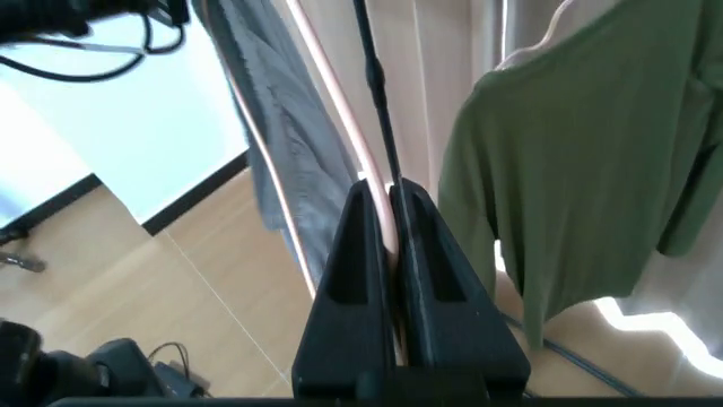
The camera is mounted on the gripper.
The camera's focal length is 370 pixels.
Looking at the surface at (90, 227) and the surface at (684, 35), what sits nearer the lens is the surface at (684, 35).
Between the surface at (215, 235) and the surface at (172, 321), the lens is nearest to the surface at (172, 321).
Along the camera's viewing axis, the surface at (580, 267) is 2.0 feet out.
The surface at (279, 305) has a depth from the camera of 4.6 feet.
In this image, the depth of the surface at (296, 309) is roughly 4.5 feet.
